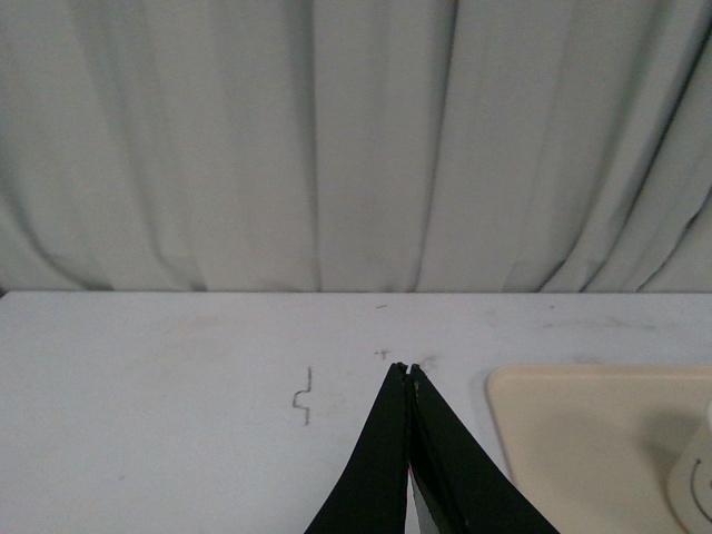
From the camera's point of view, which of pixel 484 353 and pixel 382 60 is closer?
pixel 382 60

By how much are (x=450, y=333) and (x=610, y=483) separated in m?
0.20

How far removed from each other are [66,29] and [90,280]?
11.23 inches

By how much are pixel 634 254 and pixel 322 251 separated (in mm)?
364

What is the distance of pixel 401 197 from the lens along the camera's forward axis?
45.3 cm

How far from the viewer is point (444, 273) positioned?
0.53 metres

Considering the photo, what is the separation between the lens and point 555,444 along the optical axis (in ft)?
1.23

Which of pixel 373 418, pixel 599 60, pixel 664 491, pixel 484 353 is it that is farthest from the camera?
pixel 484 353

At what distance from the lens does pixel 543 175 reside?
17.78 inches

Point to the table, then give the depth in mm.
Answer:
[168, 389], 418 mm

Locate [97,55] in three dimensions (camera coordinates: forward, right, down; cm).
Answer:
(37.1, -21.8, -18.4)

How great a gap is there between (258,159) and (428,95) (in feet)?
0.55

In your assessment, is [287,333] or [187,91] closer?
[187,91]

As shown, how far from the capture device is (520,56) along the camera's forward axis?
374 millimetres

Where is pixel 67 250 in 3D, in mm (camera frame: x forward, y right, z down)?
(500, -328, -25)

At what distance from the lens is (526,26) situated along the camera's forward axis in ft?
1.18

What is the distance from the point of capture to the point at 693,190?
46.3 cm

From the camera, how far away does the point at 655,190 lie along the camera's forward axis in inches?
18.14
